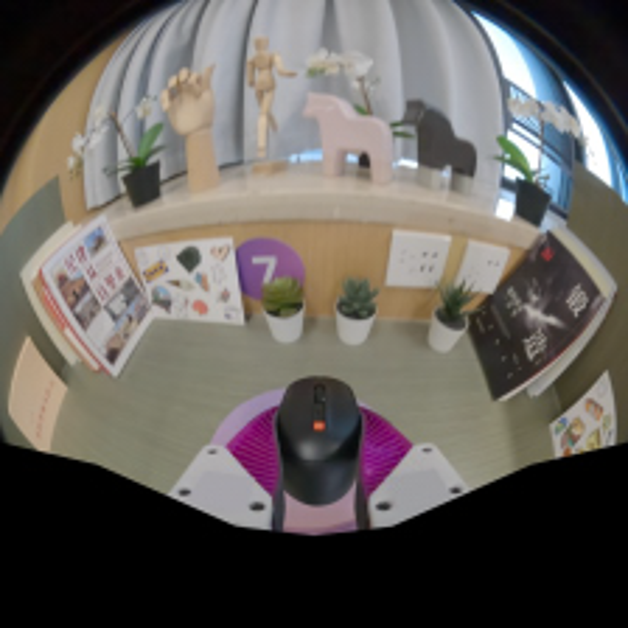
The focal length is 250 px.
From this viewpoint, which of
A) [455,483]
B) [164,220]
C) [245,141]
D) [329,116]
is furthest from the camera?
[245,141]

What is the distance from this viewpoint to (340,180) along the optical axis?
0.328 meters

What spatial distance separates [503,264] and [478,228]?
88 millimetres

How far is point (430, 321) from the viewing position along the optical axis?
40.6cm

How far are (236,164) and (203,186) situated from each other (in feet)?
0.993

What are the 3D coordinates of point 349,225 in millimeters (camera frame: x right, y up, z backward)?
(45, 115, -307)

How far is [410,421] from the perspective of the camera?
0.274 meters

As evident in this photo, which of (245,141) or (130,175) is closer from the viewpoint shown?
(130,175)

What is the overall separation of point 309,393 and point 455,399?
0.269 m

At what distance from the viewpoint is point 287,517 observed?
187 millimetres

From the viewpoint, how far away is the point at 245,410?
288mm

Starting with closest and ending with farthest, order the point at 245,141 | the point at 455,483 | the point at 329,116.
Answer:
the point at 455,483 → the point at 329,116 → the point at 245,141

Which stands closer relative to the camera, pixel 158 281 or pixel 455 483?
pixel 455 483

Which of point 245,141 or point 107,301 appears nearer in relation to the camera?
point 107,301

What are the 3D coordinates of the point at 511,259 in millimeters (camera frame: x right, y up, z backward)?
(330, 90, -302)

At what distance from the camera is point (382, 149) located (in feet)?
0.917

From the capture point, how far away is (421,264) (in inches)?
12.84

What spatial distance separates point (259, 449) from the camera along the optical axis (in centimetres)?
9.7

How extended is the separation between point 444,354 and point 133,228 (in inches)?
22.28

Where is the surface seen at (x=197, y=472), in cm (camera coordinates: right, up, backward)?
(-4.7, -6.4, -7.4)

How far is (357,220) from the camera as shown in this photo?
11.82 inches

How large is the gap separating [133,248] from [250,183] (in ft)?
0.810

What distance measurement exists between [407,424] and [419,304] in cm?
20.0
